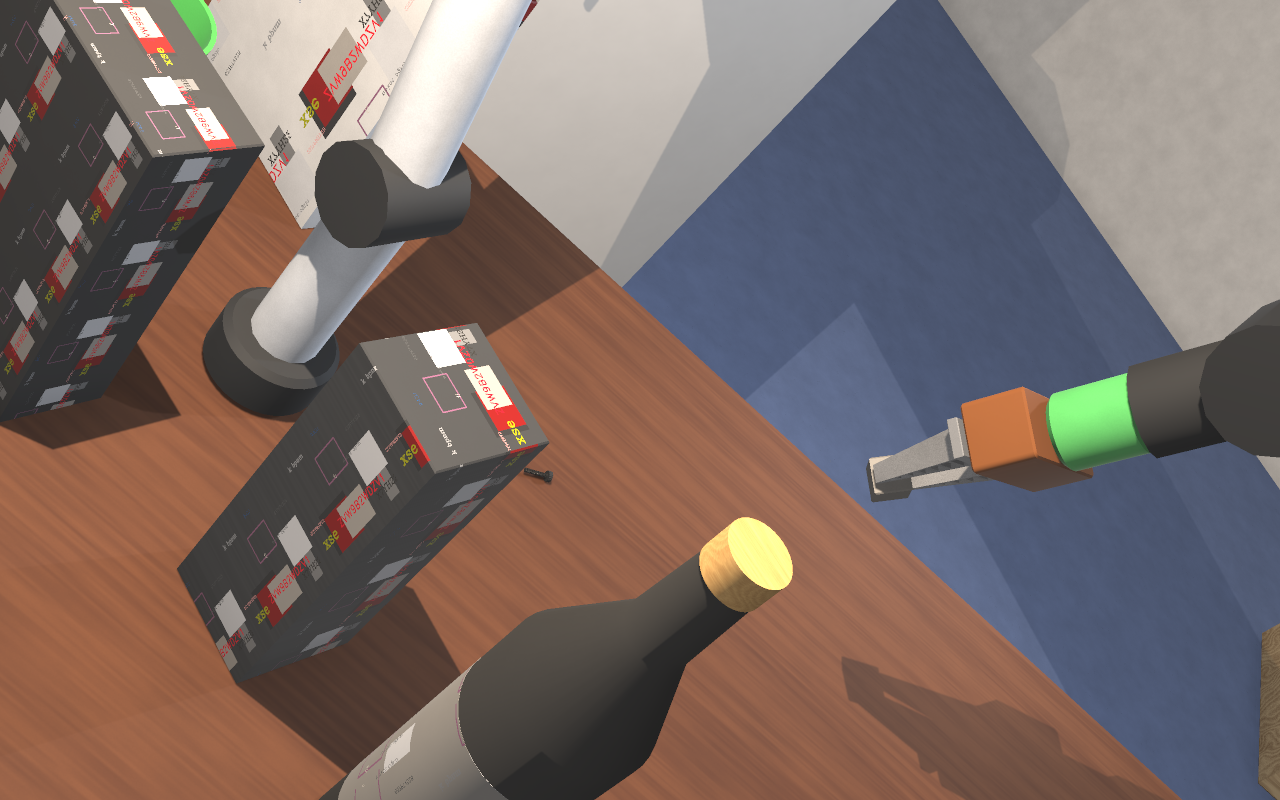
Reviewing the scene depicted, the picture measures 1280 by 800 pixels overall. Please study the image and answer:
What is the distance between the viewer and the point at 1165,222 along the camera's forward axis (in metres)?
3.65

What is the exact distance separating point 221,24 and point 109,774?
0.50 metres

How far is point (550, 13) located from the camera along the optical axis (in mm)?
1783

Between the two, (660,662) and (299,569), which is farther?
(299,569)

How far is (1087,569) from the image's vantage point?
2.76 m

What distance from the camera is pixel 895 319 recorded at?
9.413 feet

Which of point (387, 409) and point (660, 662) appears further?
point (387, 409)

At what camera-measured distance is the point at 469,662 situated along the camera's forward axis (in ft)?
2.70

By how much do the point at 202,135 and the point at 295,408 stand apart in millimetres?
236

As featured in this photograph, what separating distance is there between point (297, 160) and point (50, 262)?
27.8 centimetres

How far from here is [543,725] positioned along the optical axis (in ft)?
1.89

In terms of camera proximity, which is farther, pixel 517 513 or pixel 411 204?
pixel 517 513

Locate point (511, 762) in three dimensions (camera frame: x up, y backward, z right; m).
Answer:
(-0.143, -0.588, -0.051)

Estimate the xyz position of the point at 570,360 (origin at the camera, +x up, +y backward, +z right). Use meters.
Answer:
(0.027, -1.027, -0.048)

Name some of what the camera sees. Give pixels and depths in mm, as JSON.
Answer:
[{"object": "bottle", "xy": [574, 687], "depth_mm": 571}]

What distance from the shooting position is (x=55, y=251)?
0.67 m

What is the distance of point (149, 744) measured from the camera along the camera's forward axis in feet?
2.25

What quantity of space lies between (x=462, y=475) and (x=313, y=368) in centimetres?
23.0
